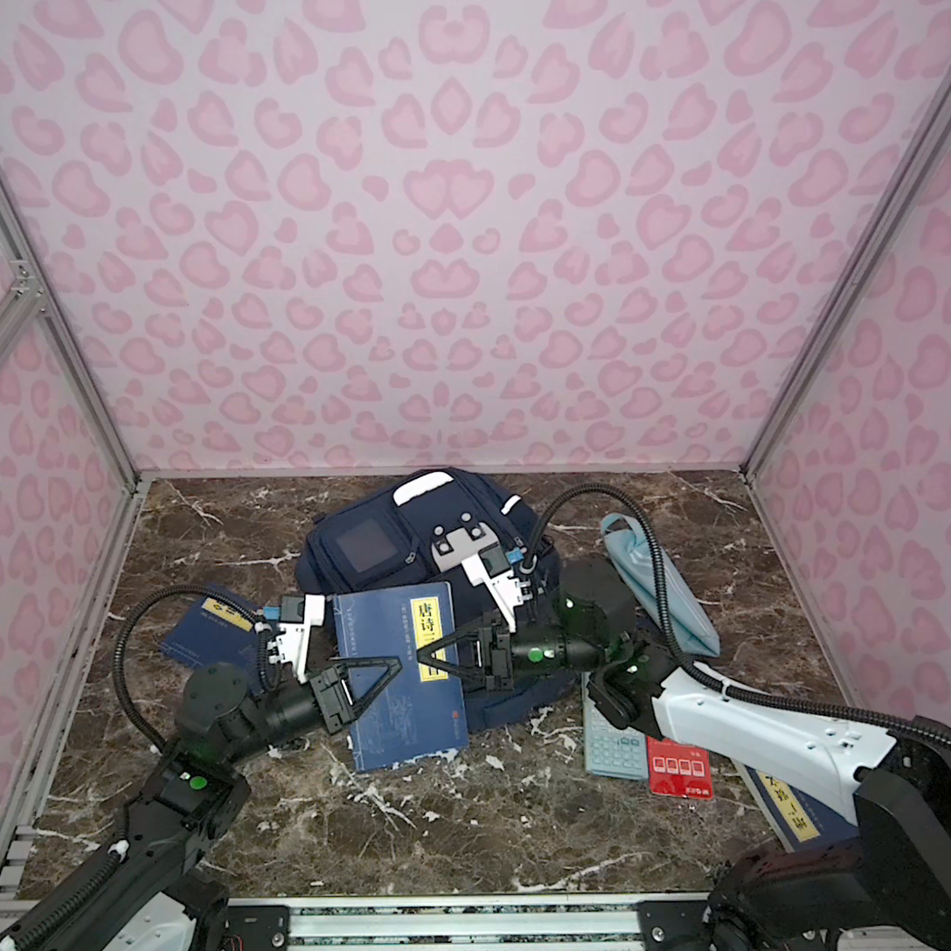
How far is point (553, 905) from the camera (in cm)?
78.0
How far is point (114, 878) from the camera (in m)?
0.507
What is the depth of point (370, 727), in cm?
69.4
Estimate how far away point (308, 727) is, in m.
0.662
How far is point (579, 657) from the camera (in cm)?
67.1
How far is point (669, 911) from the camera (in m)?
0.767
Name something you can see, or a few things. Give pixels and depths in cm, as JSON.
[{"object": "aluminium base rail", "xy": [598, 937], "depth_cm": 76.3}]
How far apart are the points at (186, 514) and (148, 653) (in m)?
0.281
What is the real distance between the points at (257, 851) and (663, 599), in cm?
58.3
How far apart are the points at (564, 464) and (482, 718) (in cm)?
58.2
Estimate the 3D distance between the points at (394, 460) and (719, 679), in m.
0.782
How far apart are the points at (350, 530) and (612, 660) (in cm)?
54.1
